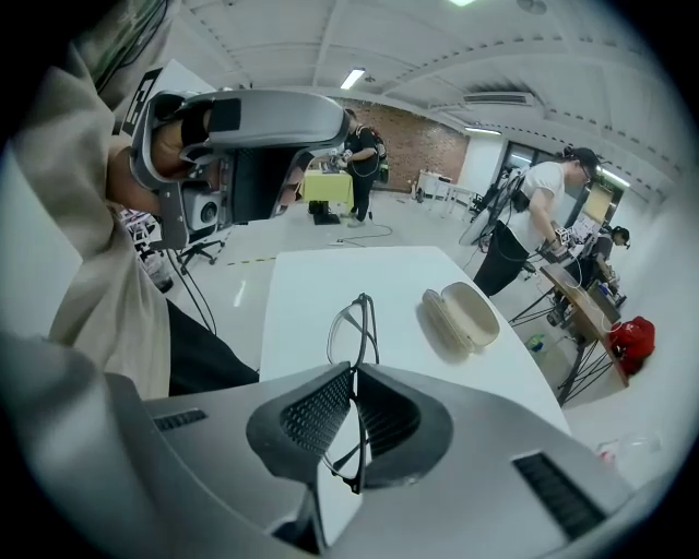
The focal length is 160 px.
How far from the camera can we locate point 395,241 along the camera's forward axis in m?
2.387

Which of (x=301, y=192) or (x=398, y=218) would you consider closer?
(x=301, y=192)

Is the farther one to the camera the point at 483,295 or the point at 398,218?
the point at 398,218

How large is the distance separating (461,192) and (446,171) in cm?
229.5

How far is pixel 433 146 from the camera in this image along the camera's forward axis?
4.005 m

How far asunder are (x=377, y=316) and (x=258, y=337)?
117.0cm

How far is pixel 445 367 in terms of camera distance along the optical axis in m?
0.284

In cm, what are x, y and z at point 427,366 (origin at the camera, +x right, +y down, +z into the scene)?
(14.5, 16.0, 28.6)

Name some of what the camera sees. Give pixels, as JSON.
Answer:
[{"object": "glasses", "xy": [354, 329]}]

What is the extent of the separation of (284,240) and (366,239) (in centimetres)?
114.9

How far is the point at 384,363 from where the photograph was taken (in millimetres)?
288

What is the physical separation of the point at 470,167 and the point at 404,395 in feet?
22.450

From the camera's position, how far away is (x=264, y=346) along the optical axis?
28.3 cm

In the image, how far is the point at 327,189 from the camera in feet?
6.751

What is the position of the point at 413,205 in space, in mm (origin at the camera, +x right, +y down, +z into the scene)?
(1558, -2024, 3895)

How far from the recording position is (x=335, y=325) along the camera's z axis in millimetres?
338

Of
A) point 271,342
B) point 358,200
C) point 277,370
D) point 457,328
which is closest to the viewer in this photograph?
point 277,370

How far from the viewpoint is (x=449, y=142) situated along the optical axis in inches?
154.92
